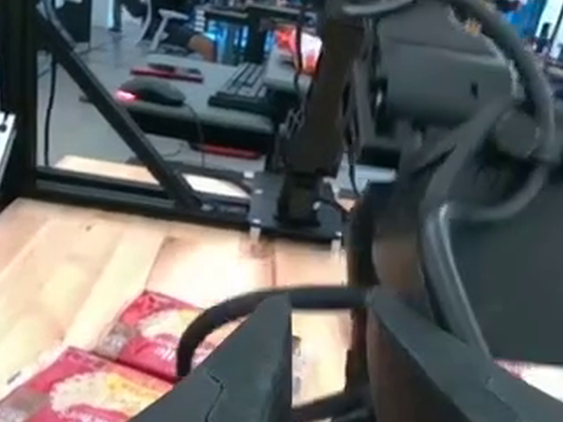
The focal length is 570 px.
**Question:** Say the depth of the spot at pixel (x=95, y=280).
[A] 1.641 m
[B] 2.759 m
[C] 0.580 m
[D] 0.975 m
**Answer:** [C] 0.580 m

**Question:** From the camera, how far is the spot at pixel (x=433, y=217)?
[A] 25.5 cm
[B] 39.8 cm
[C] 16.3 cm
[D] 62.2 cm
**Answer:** [C] 16.3 cm

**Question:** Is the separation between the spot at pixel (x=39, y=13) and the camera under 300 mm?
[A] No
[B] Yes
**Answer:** [A] No

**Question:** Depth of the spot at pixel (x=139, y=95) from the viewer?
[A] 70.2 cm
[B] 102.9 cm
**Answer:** [B] 102.9 cm

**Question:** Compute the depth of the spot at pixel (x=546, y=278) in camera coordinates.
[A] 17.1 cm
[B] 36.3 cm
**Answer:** [A] 17.1 cm

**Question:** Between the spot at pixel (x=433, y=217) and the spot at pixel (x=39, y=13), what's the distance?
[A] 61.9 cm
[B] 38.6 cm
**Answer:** [A] 61.9 cm

